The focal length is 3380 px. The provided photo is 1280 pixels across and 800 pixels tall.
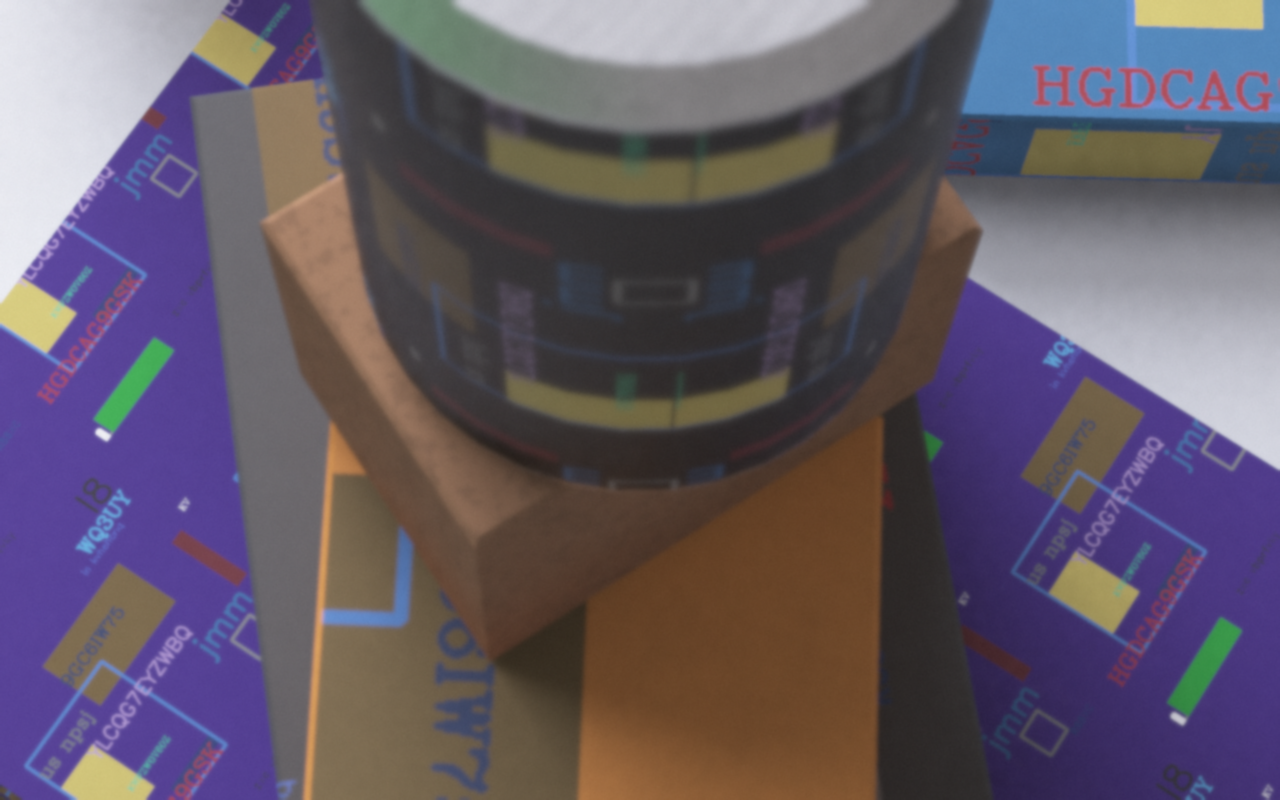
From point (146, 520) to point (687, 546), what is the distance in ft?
0.51

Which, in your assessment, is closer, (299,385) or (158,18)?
(299,385)

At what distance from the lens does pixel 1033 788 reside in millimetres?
571

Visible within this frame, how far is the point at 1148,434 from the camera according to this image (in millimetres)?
589

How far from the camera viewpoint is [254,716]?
572 millimetres

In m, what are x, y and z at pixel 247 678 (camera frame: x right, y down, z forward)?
(-0.067, 0.047, 0.574)

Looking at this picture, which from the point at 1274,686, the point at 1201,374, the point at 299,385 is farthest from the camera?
the point at 1201,374

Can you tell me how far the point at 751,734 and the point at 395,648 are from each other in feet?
0.16

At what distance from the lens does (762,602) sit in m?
0.45

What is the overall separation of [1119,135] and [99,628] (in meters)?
0.20

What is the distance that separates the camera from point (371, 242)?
14.05 inches

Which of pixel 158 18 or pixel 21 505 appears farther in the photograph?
pixel 158 18

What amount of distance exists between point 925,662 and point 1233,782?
0.11 m

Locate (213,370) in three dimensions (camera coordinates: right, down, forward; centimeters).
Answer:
(-7.5, -0.5, 59.0)

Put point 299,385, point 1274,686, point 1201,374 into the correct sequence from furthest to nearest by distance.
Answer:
point 1201,374, point 1274,686, point 299,385

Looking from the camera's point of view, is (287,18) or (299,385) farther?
(287,18)

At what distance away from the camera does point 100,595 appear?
57.8 centimetres

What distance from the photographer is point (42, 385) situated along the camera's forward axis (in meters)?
0.59

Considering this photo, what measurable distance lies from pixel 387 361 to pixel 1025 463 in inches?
8.42

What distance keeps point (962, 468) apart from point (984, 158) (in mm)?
68

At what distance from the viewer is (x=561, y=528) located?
40.9cm

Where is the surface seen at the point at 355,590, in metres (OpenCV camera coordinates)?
(-0.038, 0.026, 0.453)

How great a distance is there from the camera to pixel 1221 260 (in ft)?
2.06
